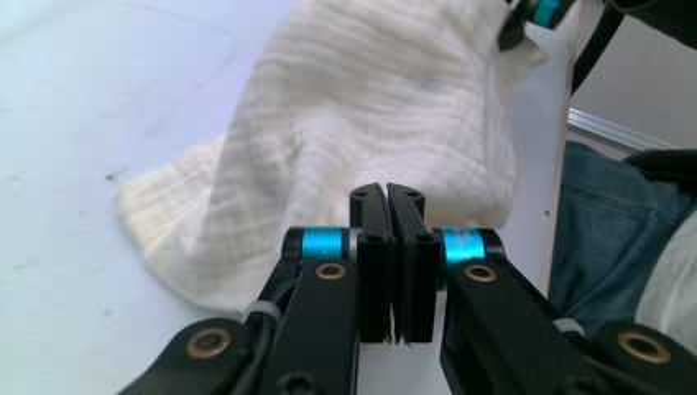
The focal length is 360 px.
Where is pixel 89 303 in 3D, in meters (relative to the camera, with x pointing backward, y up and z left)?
(-0.179, -0.054, 0.132)

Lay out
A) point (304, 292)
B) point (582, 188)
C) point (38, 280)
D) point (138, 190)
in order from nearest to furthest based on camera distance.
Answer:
point (304, 292)
point (38, 280)
point (138, 190)
point (582, 188)

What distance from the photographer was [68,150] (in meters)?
0.234

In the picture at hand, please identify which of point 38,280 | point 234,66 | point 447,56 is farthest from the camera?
point 234,66

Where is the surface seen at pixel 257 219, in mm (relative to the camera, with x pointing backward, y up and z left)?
(-163, -10, 42)

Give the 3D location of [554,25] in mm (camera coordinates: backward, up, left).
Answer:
(-199, 97, -116)

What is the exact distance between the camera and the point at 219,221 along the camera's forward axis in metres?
0.165

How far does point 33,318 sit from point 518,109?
1.081 ft

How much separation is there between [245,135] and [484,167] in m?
0.097

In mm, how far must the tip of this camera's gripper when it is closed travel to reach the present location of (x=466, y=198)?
35

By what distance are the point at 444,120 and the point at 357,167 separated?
0.040 m

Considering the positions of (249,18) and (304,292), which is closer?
(304,292)

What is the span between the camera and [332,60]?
159 millimetres

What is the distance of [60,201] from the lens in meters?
0.212

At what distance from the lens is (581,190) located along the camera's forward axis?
314 millimetres

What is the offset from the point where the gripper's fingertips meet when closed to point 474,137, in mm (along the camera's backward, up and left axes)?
(-24, 31, -39)

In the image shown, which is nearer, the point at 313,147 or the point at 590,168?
the point at 313,147

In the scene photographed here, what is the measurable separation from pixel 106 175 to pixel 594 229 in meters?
0.372

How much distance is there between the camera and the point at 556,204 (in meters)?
0.227

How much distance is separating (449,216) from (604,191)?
0.860 ft

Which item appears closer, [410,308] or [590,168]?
[410,308]

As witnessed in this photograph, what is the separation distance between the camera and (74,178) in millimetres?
222

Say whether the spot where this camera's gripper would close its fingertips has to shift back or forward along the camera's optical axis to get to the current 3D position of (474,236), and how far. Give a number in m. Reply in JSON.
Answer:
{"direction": "back", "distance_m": 0.030}

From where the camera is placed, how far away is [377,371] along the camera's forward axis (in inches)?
6.62

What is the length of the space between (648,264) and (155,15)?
1.574ft

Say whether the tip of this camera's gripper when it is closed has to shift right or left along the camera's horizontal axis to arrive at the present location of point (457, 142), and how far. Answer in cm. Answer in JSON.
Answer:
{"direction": "right", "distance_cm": 3.2}

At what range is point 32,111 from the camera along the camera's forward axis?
0.253 meters
